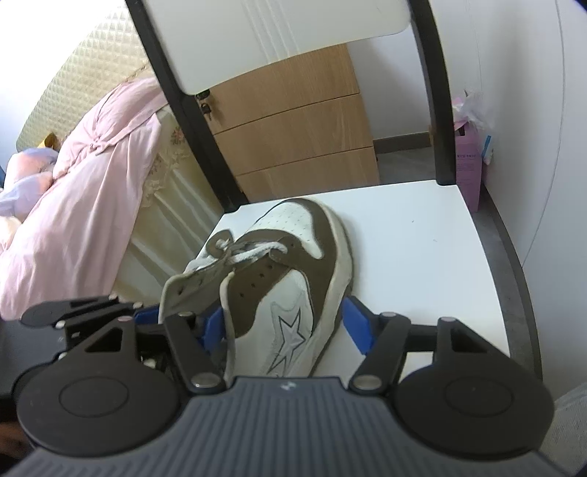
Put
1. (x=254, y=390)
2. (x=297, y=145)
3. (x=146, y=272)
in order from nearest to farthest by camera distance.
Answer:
1. (x=254, y=390)
2. (x=146, y=272)
3. (x=297, y=145)

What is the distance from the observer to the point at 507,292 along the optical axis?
51.3 cm

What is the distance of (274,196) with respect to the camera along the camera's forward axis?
0.824m

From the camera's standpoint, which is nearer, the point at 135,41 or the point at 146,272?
the point at 146,272

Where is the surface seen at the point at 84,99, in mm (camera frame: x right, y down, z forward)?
(-961, -653, 923)

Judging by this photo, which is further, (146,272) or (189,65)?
(146,272)

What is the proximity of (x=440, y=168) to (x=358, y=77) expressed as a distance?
31.97 inches

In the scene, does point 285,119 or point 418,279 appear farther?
point 285,119

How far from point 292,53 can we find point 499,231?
729mm

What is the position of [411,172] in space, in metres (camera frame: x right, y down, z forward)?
(0.484, -0.248, 0.959)

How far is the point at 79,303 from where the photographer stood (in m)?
0.163

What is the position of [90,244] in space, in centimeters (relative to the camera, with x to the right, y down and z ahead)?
(-39.1, 1.7, 44.8)

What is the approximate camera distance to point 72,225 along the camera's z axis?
425mm

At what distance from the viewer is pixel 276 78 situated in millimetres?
556

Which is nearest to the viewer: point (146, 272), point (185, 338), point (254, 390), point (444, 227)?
point (254, 390)

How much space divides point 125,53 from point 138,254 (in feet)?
2.783

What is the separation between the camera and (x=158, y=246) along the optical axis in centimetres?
63.1

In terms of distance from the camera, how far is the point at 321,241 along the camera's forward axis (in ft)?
0.755

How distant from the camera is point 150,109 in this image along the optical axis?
663 mm

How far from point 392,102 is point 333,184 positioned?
1.738 feet

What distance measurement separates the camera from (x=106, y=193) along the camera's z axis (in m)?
0.500

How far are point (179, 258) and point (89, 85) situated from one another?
0.991 meters

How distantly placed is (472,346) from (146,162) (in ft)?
2.357
